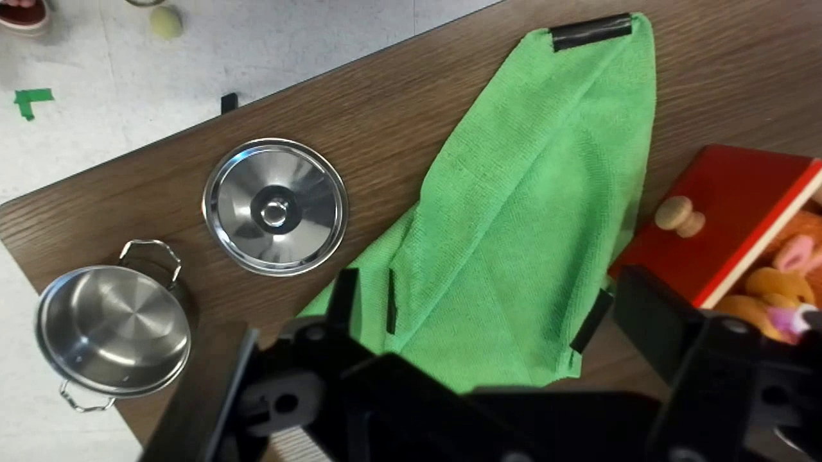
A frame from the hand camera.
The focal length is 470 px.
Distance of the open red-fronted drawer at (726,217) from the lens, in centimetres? 24.7
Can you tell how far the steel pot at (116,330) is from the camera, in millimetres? 353
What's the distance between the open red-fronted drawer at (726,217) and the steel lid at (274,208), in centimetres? 27.5
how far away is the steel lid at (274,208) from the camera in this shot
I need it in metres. 0.331
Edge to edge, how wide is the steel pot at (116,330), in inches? 3.9
